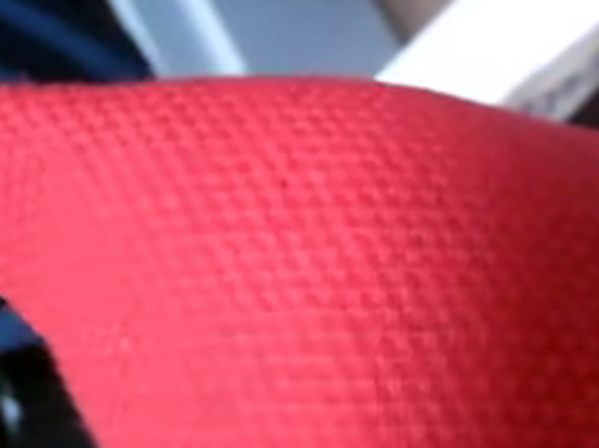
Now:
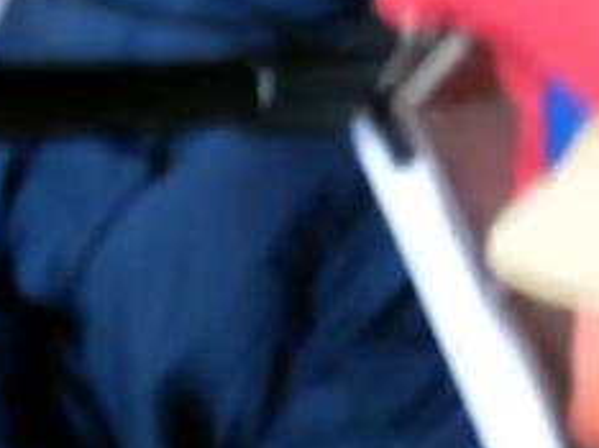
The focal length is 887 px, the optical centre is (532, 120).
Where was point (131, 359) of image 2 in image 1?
out of view
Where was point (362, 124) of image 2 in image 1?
hidden
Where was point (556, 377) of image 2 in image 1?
out of view
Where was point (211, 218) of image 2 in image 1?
out of view
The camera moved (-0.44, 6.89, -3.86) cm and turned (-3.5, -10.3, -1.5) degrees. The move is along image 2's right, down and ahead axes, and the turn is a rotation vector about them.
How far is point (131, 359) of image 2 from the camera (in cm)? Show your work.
Match in image 1: out of view, so can't triangulate
Depth ≈ 48.2 cm
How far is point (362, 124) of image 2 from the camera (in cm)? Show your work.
Match in image 1: hidden, so can't triangulate
Depth ≈ 34.9 cm
